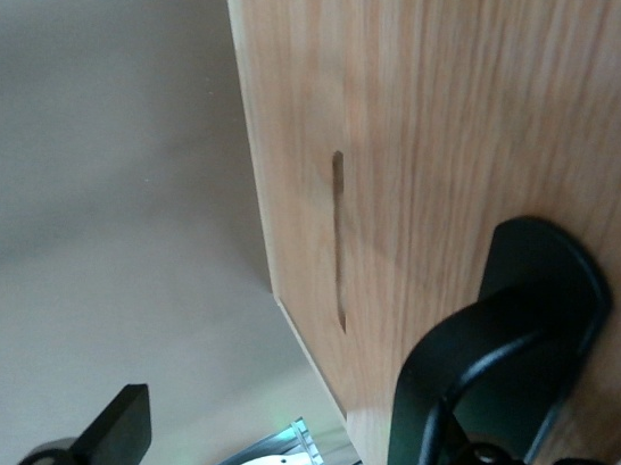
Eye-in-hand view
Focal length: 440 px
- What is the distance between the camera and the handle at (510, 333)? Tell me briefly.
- 4.2 inches from the camera.
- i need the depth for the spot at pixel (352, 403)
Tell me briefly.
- It's about 11.8 inches away.
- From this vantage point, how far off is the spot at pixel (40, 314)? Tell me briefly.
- Estimated at 13.6 inches.
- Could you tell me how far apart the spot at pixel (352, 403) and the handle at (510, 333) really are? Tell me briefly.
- 8.5 inches
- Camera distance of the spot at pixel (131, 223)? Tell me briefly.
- It's roughly 13.2 inches from the lens.
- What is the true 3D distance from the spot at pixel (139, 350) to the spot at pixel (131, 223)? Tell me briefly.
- Around 5.4 inches.
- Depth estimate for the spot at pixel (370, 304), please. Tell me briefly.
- It's 8.7 inches away.
